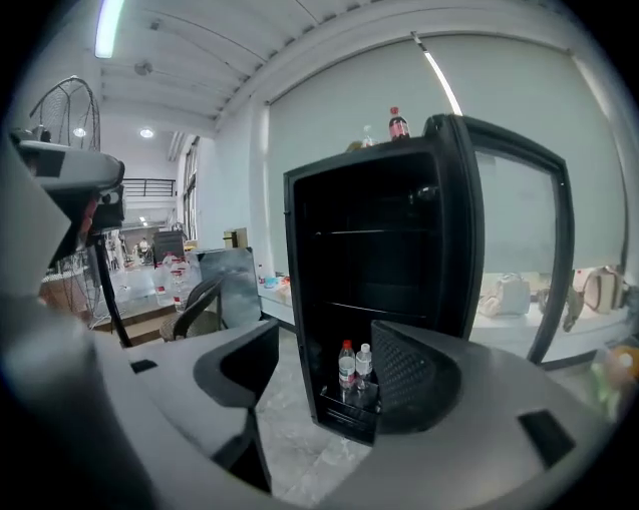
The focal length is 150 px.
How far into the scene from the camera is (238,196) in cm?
159.8

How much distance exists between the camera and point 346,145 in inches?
40.08

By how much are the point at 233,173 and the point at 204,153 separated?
188.2 cm

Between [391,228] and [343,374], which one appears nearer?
[391,228]

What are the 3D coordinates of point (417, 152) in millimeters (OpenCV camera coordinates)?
(181, -189, 217)

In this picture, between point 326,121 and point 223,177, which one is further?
point 223,177

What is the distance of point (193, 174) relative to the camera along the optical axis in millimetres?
4014

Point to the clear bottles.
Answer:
(346,366)

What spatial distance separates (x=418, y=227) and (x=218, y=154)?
2.939 meters

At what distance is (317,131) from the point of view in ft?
3.721

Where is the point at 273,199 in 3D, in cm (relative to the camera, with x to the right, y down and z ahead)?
(-50.5, -60.1, 156.1)

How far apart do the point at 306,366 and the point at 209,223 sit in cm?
282.0

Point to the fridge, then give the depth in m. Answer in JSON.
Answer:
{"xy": [400, 281], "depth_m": 0.542}

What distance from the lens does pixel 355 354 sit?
1.744 feet

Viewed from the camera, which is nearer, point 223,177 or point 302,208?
point 302,208

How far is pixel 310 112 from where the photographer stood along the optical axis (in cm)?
113.8

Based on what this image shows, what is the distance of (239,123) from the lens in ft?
5.012

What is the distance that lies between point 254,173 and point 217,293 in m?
1.318

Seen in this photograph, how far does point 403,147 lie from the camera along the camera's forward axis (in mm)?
227
